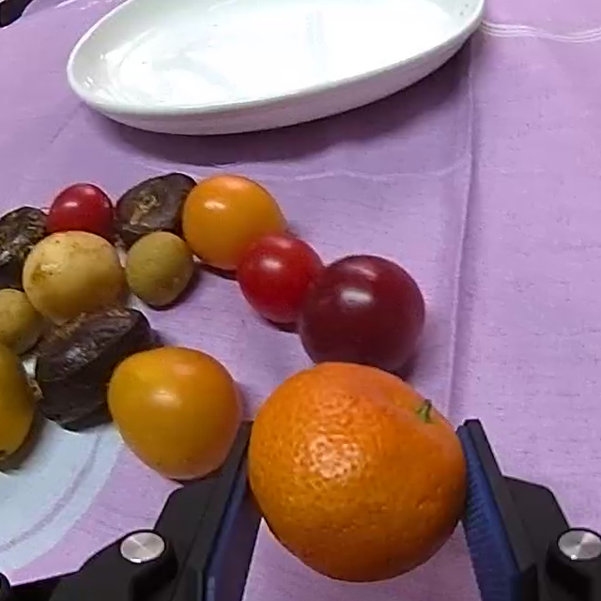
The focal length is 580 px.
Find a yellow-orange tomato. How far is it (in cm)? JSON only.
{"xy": [228, 209], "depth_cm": 20.3}
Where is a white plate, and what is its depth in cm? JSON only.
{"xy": [285, 36], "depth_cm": 34.3}
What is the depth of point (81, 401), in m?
0.165
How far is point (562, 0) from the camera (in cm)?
33.6
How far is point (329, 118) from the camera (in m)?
0.279
